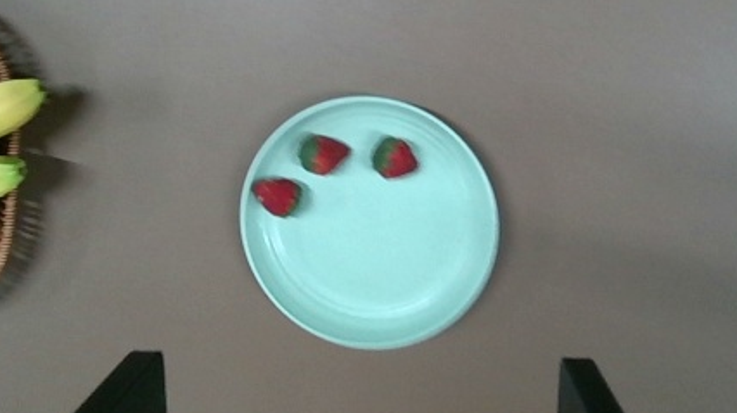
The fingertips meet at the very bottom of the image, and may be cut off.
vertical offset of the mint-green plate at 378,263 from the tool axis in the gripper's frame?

68 mm down

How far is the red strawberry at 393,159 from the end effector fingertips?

348 mm

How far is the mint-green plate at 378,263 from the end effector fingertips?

376 mm

